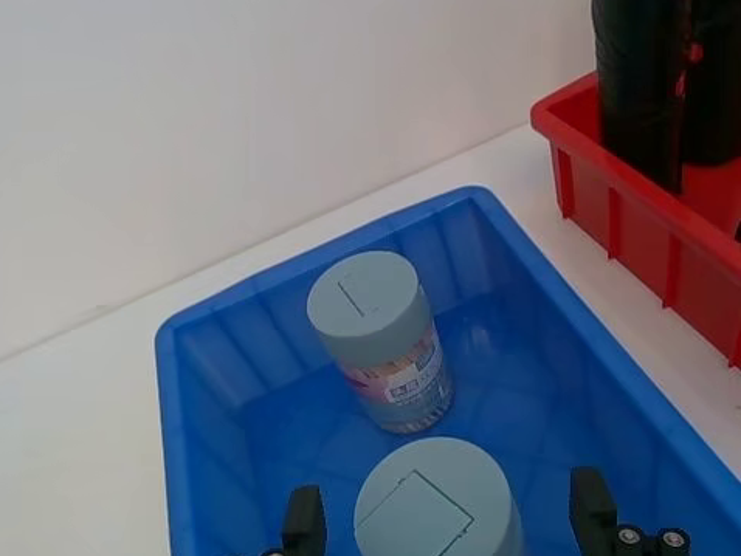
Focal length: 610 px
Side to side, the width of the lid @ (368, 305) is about 4.3 cm.
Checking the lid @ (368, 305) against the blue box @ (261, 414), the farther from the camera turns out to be the blue box.
